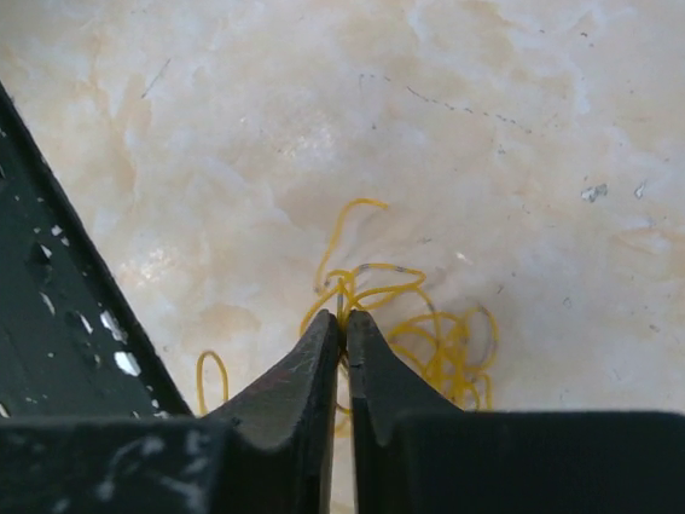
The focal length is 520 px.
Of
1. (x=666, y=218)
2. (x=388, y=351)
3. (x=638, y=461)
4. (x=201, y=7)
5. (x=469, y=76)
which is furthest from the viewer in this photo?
(x=201, y=7)

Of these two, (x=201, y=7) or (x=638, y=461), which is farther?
(x=201, y=7)

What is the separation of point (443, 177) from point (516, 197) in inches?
1.06

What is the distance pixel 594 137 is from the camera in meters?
0.18

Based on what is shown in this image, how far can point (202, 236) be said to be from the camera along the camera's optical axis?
207 mm

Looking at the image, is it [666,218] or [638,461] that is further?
[666,218]

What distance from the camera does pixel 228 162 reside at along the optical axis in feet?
0.69

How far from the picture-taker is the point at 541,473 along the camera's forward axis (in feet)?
0.10

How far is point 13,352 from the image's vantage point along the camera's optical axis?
0.699 feet

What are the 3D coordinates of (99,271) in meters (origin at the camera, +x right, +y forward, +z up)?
(-0.098, 0.215, -0.006)

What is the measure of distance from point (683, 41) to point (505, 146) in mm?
73

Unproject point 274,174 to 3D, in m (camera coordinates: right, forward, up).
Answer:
(-0.026, 0.204, 0.032)

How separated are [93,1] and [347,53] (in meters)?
0.12

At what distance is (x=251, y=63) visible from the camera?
213 mm

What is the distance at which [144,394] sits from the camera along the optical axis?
201 mm

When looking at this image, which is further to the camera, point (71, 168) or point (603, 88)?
point (71, 168)

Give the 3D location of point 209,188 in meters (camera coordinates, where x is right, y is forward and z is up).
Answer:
(-0.053, 0.209, 0.027)

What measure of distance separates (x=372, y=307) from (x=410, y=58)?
97 mm

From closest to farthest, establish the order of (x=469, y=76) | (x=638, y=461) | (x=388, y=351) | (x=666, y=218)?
(x=638, y=461) < (x=388, y=351) < (x=666, y=218) < (x=469, y=76)

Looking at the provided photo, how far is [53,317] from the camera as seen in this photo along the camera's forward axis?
0.21 metres

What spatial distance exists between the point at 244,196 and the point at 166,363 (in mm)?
71

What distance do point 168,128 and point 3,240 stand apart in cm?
8.4

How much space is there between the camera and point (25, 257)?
219mm
